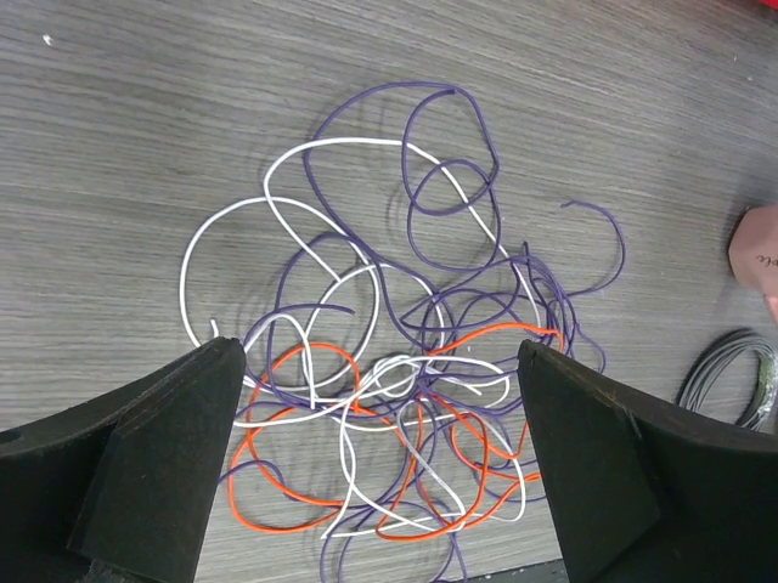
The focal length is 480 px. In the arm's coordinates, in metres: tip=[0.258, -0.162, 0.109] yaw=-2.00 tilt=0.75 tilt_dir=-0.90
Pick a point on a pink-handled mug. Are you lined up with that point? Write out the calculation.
Pink-handled mug: pixel (755, 242)
Spot straight below the gripper: (304, 290)
Gap right in the image ≈ 0.311 m
Gap up in the image ≈ 0.014 m
Image right, in the arm's axes = (cos(yaw), sin(yaw)) = (cos(-2.00), sin(-2.00)) = (-0.416, -0.909)
Image up, in the arm's axes = (-sin(yaw), cos(yaw)) = (0.909, -0.416)
Move = gap right * image right + gap up * image up = 0.311 * (-0.416, -0.909) + 0.014 * (0.909, -0.416) = (-0.117, -0.289) m
New position = tip + move = (0.258, -0.162) + (-0.117, -0.289) = (0.141, -0.451) m
Length of the move = sqrt((-0.117)^2 + (-0.289)^2) = 0.312 m
Lined up (within 0.02 m)? 0.312 >= 0.02, so no
